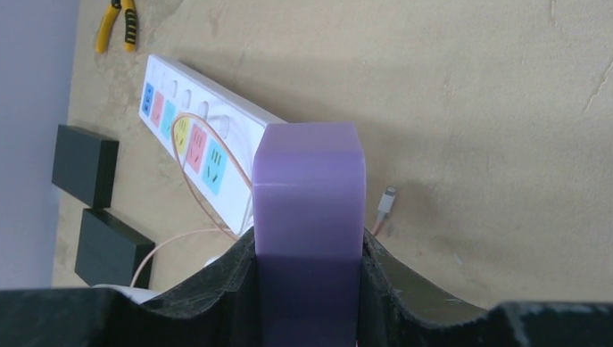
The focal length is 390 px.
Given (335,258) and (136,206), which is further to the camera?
(136,206)

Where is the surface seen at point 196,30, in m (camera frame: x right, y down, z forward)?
(-0.130, -0.169, 0.456)

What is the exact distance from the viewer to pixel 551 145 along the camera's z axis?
0.761 feet

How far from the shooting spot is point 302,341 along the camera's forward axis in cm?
12.1

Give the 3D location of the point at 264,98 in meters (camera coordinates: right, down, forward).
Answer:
(-0.041, -0.074, 0.384)

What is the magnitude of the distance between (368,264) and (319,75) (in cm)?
26.4

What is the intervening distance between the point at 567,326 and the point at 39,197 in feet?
2.706

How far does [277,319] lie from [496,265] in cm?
18.7

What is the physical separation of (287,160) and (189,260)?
0.385 metres

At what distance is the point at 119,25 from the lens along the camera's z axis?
1.881 ft

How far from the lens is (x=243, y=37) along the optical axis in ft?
1.331

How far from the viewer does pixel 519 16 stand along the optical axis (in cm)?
24.4

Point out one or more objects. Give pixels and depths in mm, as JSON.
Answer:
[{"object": "purple socket strip", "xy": [310, 189], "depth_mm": 104}]

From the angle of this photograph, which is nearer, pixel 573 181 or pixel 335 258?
pixel 335 258

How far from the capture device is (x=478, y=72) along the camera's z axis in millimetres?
259

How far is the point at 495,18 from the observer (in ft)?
0.832

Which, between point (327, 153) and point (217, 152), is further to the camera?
point (217, 152)

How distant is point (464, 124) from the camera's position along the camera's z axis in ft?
0.869
